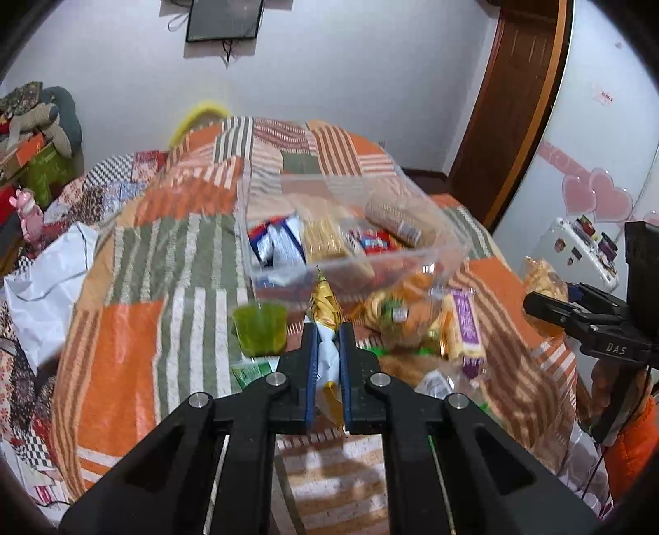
[INFO] the spot at pixel (255, 343) distance to camera (metres): 0.199
[INFO] distance camera to the spot at pixel (338, 477) (metres): 0.137
[INFO] the spot at pixel (309, 49) camera depth (metres): 1.114
[INFO] the spot at pixel (386, 363) distance from viewpoint (metres): 0.196
[INFO] the spot at pixel (484, 147) observed depth (metres): 1.720
